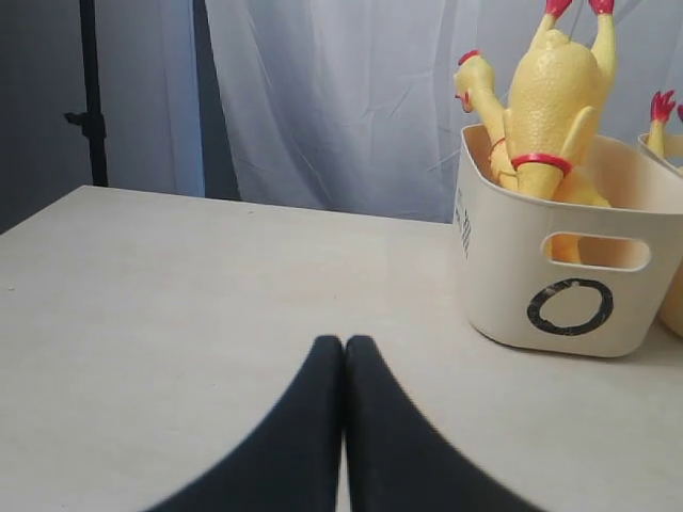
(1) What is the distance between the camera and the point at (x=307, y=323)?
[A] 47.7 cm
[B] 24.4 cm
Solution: [A]
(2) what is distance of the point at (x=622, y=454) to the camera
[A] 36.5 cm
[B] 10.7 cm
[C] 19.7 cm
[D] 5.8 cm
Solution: [A]
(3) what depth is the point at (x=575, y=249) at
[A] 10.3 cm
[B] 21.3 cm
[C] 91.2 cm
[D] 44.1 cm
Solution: [D]
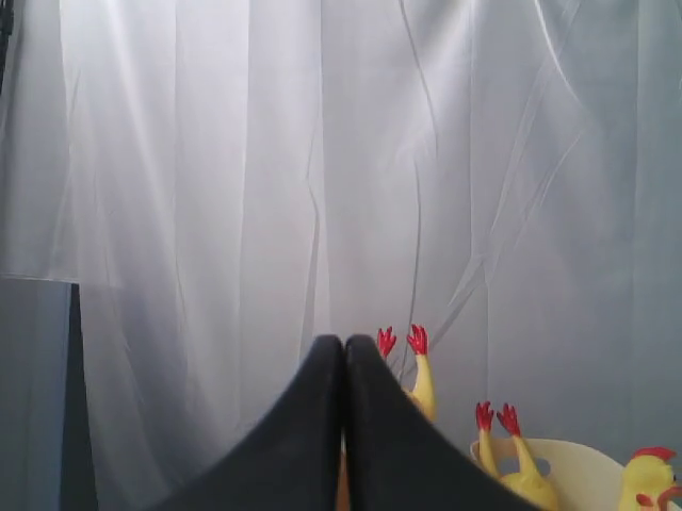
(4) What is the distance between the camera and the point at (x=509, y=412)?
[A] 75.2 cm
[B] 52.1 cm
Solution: [A]
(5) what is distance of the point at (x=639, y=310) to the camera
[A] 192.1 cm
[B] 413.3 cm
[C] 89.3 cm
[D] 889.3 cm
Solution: [C]
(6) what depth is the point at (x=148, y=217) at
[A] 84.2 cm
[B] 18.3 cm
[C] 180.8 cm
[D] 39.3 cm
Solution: [A]
